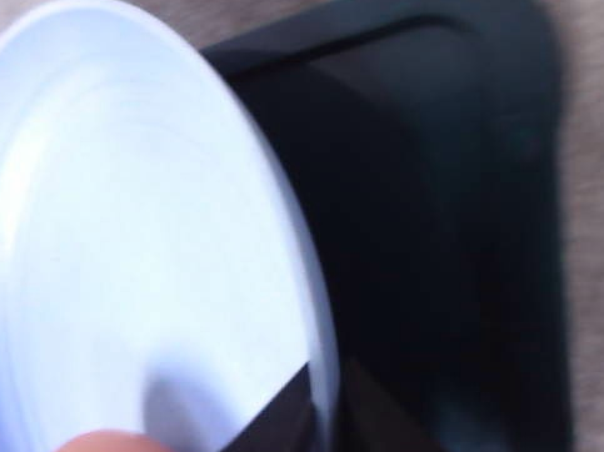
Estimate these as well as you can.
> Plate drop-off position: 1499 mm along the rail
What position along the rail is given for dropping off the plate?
1499 mm
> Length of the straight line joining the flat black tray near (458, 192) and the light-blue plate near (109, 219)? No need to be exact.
Estimated: 11 cm.
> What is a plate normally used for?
It is normally used for serving or holding food.
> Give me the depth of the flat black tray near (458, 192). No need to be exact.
Approximately 12 cm.
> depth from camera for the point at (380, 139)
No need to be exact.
Roughly 13 cm.
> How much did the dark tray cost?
I can't tell the tray's price from the photo.
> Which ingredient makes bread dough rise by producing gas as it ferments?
Yeast
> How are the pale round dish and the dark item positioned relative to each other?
The pale round dish is above the dark tray, covering part of it from view.
